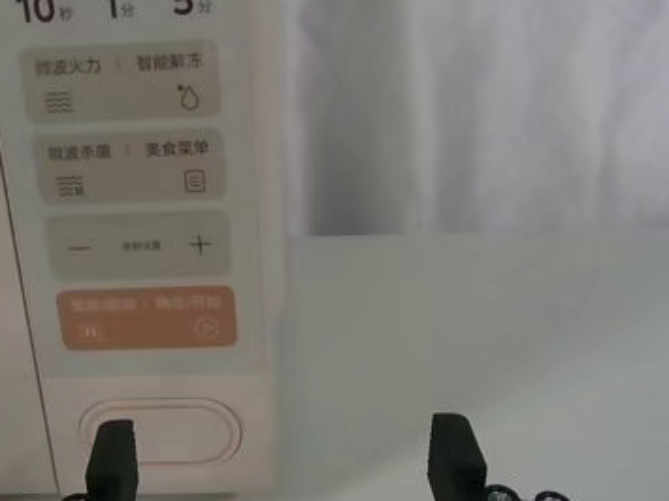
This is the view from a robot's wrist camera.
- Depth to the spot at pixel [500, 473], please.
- approx. 312 millimetres
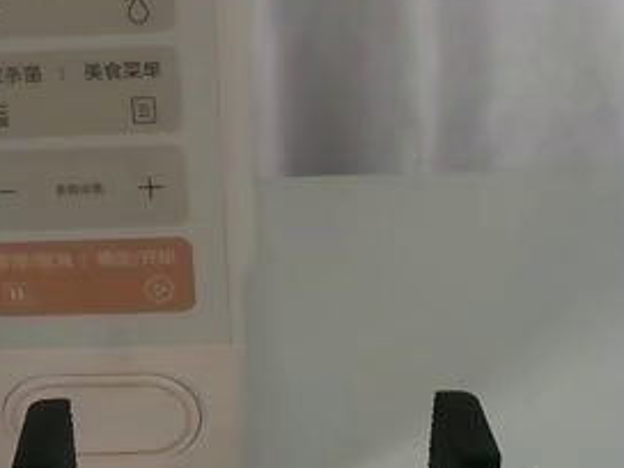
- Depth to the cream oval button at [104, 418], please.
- approx. 265 millimetres
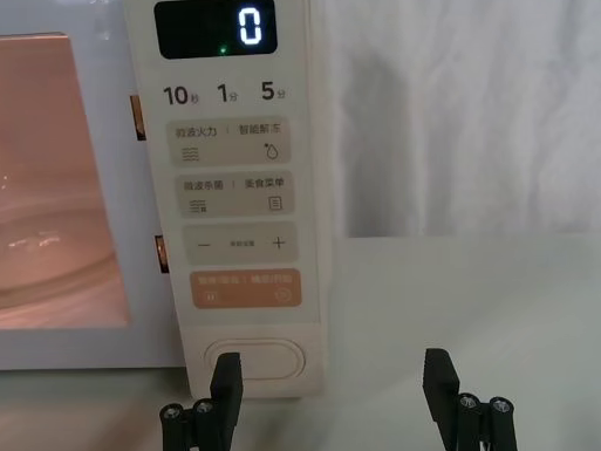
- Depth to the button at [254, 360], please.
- approx. 264 millimetres
